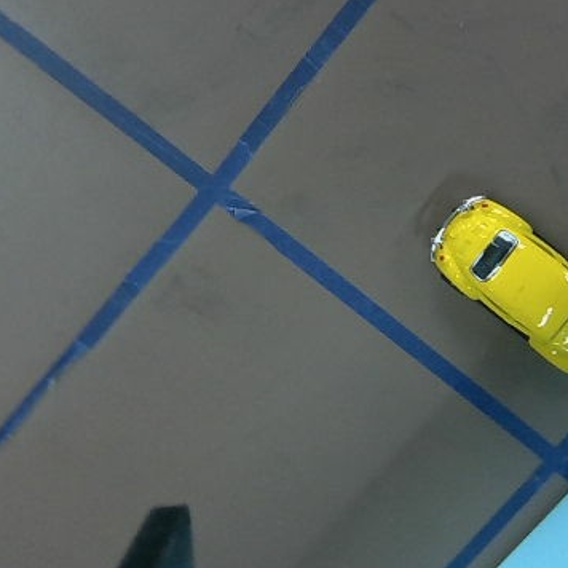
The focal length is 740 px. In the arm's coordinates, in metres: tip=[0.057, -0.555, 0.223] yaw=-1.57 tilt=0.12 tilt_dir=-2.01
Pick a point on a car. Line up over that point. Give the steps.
Car: at (490, 254)
Going straight down, the gripper lands at: (334, 302)
Gap right in the image: about 0.073 m
Gap up in the image: about 0.028 m
Image right, in the arm's axes = (cos(yaw), sin(yaw)) = (cos(-1.57), sin(-1.57)) = (0.001, -1.000)
Image up, in the arm's axes = (-sin(yaw), cos(yaw)) = (1.000, 0.001)
Move = gap right * image right + gap up * image up = 0.073 * (0.001, -1.000) + 0.028 * (1.000, 0.001) = (0.028, -0.073) m
Goal = tip + move = (0.057, -0.555) + (0.028, -0.073) = (0.085, -0.628) m
Length of the move = sqrt(0.028^2 + (-0.073)^2) = 0.078 m
Lined up before the move (within 0.02 m)? 0.078 >= 0.02, so no
